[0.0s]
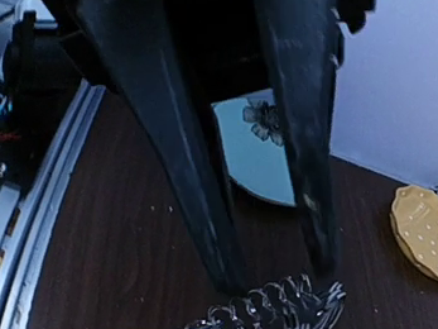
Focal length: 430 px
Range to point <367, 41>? 617 mm
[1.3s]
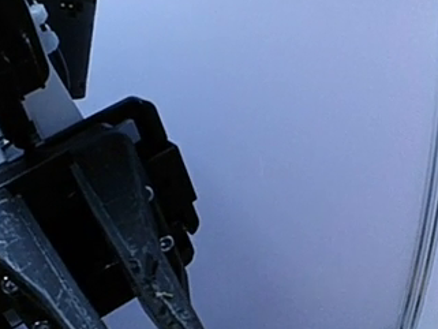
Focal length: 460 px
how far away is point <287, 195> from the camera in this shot 726 mm
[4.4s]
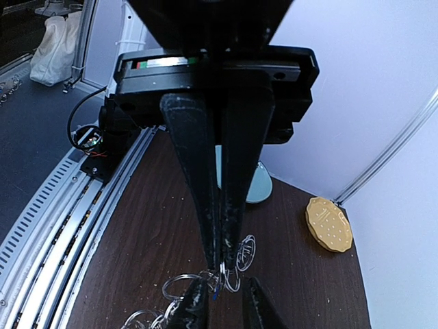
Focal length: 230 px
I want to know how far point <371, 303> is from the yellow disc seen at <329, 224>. 281 mm
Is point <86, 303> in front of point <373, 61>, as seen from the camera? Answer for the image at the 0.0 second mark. Yes
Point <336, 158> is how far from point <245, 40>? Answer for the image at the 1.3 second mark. 244 mm
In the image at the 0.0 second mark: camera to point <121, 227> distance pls 460 mm
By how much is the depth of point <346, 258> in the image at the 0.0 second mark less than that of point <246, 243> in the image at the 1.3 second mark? 157 mm
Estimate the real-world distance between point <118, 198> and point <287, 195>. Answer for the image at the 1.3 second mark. 614 mm
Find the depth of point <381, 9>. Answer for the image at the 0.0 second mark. 576 mm
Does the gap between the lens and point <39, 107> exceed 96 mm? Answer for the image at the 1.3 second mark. Yes
